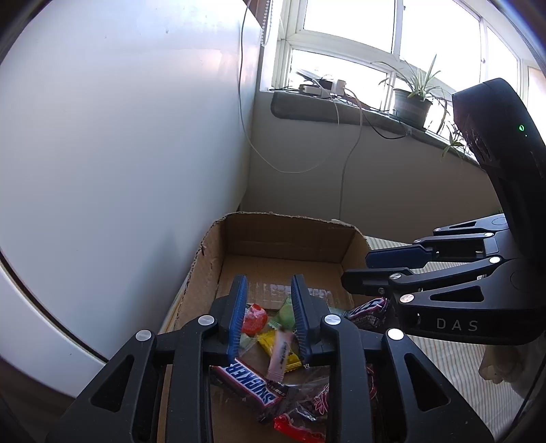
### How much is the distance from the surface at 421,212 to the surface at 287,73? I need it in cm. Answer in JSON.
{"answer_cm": 101.6}

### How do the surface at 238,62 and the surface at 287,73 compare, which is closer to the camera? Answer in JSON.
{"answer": "surface at 238,62"}

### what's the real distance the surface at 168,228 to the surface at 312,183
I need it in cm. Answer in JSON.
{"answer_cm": 49.8}

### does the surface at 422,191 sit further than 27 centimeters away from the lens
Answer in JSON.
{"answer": true}

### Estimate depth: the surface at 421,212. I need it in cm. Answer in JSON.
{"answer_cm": 61.1}

